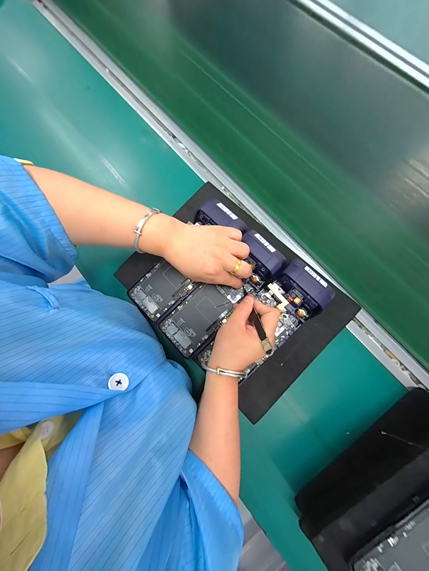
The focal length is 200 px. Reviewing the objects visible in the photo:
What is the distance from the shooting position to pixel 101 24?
62.6 centimetres

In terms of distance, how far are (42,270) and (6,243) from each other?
0.159 ft

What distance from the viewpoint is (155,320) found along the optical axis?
339 millimetres

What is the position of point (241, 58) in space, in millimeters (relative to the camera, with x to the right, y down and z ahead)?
(75, -623, 545)

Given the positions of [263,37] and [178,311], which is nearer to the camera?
[178,311]

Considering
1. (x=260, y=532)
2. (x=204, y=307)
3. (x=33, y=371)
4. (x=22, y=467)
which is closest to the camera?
(x=22, y=467)

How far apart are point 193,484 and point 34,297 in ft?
0.85

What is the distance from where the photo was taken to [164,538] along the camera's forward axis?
0.549 ft

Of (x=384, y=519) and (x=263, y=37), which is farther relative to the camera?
(x=263, y=37)

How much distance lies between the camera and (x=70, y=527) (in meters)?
0.13

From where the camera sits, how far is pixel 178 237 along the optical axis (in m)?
0.27

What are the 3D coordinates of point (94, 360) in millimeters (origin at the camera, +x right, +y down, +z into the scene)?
(-122, 76, 204)

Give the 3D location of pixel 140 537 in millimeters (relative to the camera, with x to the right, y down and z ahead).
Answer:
(-55, 188, 148)

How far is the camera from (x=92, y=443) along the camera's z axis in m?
0.17

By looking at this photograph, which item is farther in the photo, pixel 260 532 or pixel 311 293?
pixel 260 532

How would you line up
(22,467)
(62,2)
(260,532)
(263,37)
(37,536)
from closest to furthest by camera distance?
(37,536), (22,467), (263,37), (62,2), (260,532)

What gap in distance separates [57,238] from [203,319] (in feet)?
0.74

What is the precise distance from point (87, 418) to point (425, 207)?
1.988ft

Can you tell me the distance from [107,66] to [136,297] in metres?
0.56

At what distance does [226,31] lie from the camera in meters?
0.56

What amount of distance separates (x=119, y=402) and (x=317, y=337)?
293mm

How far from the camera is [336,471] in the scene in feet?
0.92

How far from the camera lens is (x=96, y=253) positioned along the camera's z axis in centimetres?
34.3
